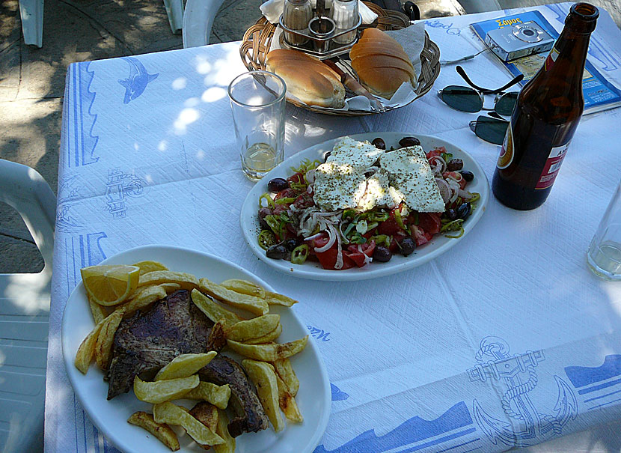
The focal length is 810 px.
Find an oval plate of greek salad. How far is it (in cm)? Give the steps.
Pixel: (364, 206)
Endpoints: (243, 228), (488, 183)
Size in the image = √((488 − 243)² + (228 − 183)²) = 249 px
Real size ≈ 27.2 cm
Distance from the camera = focal length × real size ÷ size in the image = 810 × 27.2 ÷ 249 = 88.5 cm
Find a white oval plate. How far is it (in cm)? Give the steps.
Pixel: (129, 403)
Endpoints: (61, 335), (331, 403)
Size in the image = √((331 − 61)² + (403 − 335)²) = 278 px
Real size ≈ 24.8 cm
Distance from the camera = focal length × real size ÷ size in the image = 810 × 24.8 ÷ 278 = 72.3 cm
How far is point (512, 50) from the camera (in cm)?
114.7
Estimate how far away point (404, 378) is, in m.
0.777
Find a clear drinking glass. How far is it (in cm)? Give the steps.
Pixel: (259, 120)
Endpoints: (257, 71), (260, 178)
Size in the image = √((260 − 257)² + (178 − 71)²) = 107 px
Real size ≈ 12.9 cm
Distance from the camera = focal length × real size ÷ size in the image = 810 × 12.9 ÷ 107 = 97.7 cm
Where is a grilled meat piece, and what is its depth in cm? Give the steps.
Pixel: (157, 339)
Endpoints: (106, 375), (199, 311)
Size in the image = √((199 − 106)² + (375 − 311)²) = 113 px
Real size ≈ 10.3 cm
Distance from the camera = focal length × real size ÷ size in the image = 810 × 10.3 ÷ 113 = 73.8 cm
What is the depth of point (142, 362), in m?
0.716
